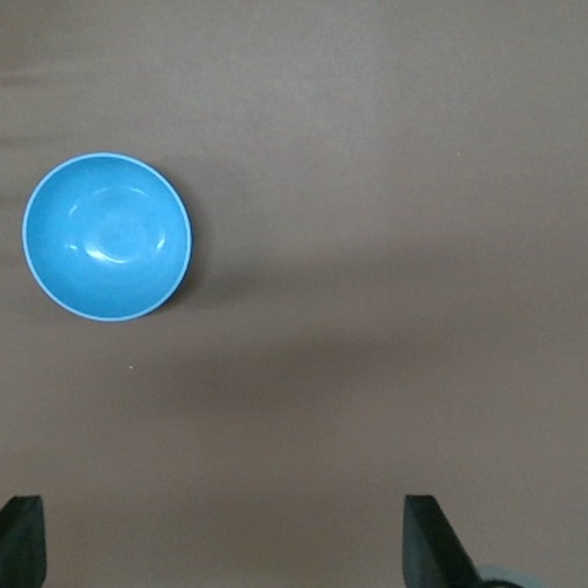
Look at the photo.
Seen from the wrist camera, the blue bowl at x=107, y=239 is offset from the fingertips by 12.5 centimetres left.
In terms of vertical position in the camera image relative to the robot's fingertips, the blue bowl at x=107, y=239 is further up.
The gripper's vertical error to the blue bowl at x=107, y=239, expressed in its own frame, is 6.4 centimetres up.
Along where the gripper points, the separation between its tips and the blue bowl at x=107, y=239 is 36.4 centimetres.
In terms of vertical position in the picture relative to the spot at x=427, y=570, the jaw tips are further up.
